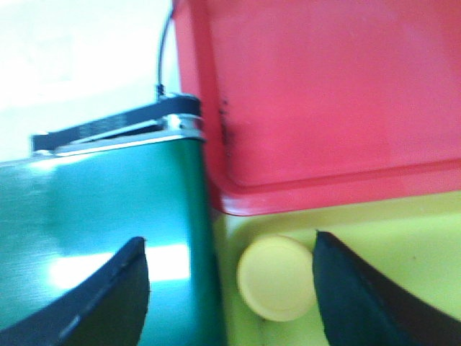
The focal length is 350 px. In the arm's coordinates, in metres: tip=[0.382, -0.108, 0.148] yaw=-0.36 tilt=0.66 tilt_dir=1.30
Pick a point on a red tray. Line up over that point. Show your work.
Red tray: pixel (330, 97)
Going straight down, the gripper lands at: (244, 265)
Offset right in the image ≈ 0.064 m
Offset up in the image ≈ 0.121 m
Image right, in the arm's axes = (cos(yaw), sin(yaw)) = (cos(-0.36), sin(-0.36)) = (0.936, -0.352)
Image up, in the arm's axes = (-sin(yaw), cos(yaw)) = (0.352, 0.936)
Move = offset right × image right + offset up × image up = 0.064 × (0.936, -0.352) + 0.121 × (0.352, 0.936) = (0.102, 0.091) m
Goal = tip + move = (0.382, -0.108) + (0.102, 0.091) = (0.484, -0.017) m
Distance to move = √(0.102² + 0.091²) = 0.137 m
Lined up before moving (within 0.02 m)? 0.137 ≥ 0.02, so no
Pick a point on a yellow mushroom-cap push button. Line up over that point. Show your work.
Yellow mushroom-cap push button: pixel (274, 270)
Going straight down, the gripper lands at: (244, 265)
Offset right in the image ≈ 0.015 m
Offset up in the image ≈ -0.002 m
Image right, in the arm's axes = (cos(yaw), sin(yaw)) = (cos(-0.36), sin(-0.36)) = (0.936, -0.352)
Image up, in the arm's axes = (-sin(yaw), cos(yaw)) = (0.352, 0.936)
Move = offset right × image right + offset up × image up = 0.015 × (0.936, -0.352) + (-0.002) × (0.352, 0.936) = (0.013, -0.007) m
Goal = tip + move = (0.382, -0.108) + (0.013, -0.007) = (0.395, -0.115) m
Distance to move = √(0.013² + (-0.007)²) = 0.015 m
Lined up before moving (within 0.02 m)? 0.015 < 0.02, so yes
